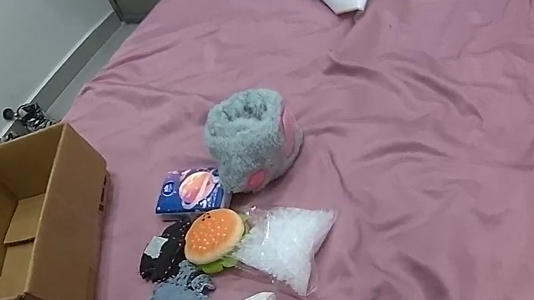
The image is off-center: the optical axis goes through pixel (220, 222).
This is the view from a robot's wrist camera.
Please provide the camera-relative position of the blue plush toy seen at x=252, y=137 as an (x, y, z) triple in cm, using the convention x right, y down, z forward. (2.4, -5.1, 35.8)
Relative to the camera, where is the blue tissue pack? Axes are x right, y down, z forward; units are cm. (-2.7, -0.8, 40.3)
